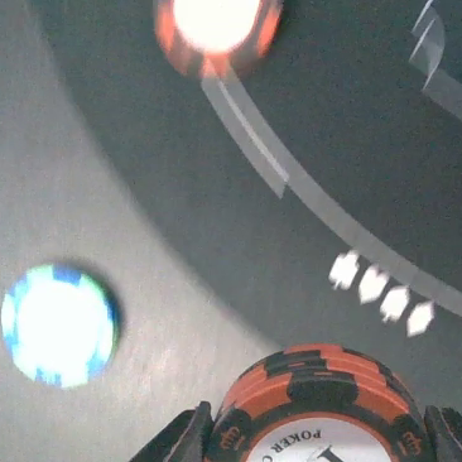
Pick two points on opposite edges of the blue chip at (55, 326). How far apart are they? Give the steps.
Real size: about 4.1 cm
Opposite edges: (1, 326), (116, 326)
Size in the image = 116 - 1 = 115 px
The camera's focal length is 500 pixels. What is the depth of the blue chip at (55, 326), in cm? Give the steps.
Depth = focal length * real size / size in the image = 500 * 4.1 / 115 = 17.8 cm
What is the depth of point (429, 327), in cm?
17.7
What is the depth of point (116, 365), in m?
0.182
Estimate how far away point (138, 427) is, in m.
0.186
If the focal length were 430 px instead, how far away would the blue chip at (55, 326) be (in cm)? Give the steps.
Depth = focal length * real size / size in the image = 430 * 4.1 / 115 = 15.3 cm
